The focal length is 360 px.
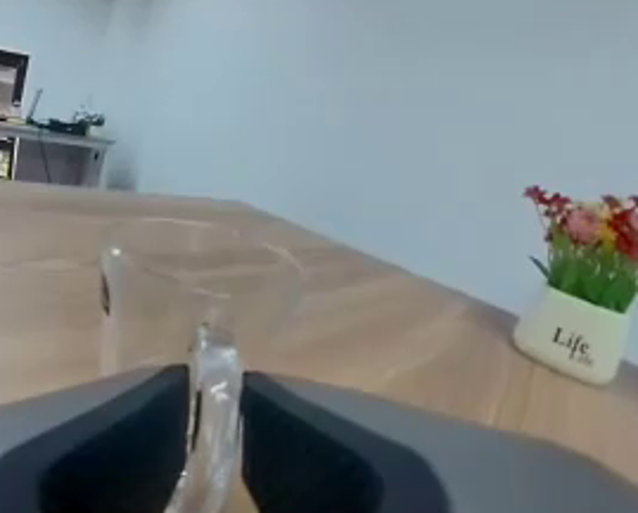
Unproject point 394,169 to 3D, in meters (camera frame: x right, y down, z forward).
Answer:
(0.233, -0.253, 1.082)

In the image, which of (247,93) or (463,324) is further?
(247,93)

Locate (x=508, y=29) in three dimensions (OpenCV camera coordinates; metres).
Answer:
(0.540, -0.567, 0.839)

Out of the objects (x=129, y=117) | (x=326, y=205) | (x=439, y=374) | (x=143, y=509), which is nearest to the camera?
(x=143, y=509)

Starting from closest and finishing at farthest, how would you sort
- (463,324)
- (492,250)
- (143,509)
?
(143,509) → (463,324) → (492,250)

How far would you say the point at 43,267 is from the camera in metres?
0.248

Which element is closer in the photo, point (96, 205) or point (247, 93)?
point (96, 205)

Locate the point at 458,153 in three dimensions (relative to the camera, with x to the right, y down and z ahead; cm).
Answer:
(39.0, -26.8, 97.0)

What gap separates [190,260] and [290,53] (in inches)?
47.82

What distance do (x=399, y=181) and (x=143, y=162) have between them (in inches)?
65.23

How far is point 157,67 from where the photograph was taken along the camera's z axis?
74.48 inches

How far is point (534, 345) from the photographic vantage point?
0.382m

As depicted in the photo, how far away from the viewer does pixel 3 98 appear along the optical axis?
1.784 m

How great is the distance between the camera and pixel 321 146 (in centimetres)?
123.2

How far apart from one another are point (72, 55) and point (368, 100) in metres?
2.413

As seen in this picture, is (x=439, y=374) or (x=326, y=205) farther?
(x=326, y=205)

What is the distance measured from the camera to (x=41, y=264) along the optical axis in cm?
24.8

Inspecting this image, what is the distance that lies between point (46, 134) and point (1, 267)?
2.026 m

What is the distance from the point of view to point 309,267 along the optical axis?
49.5 cm

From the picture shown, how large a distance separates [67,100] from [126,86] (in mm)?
549

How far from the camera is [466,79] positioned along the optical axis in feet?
3.049

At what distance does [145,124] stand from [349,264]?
78.55 inches

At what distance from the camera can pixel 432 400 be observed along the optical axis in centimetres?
26.0
